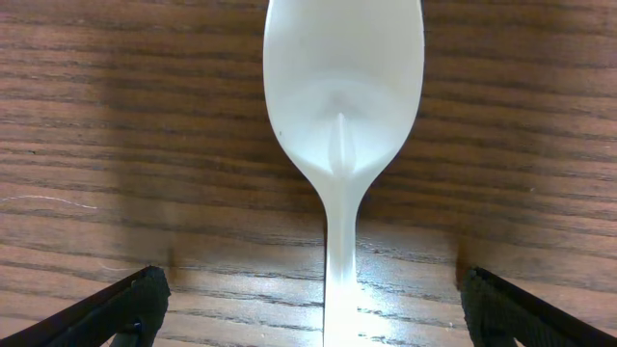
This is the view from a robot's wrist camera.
**From the camera, how far is the point at <50, 216>?**
9.9 centimeters

**Depth to the point at <221, 115>, please.**
8.9 centimeters

**Camera distance of the point at <270, 238>?**
9.8 centimeters

**Distance of the point at <89, 137> relative to the point at <557, 40>?**
13.4 centimeters

**Range to the point at <89, 137>?**
9.2 centimeters

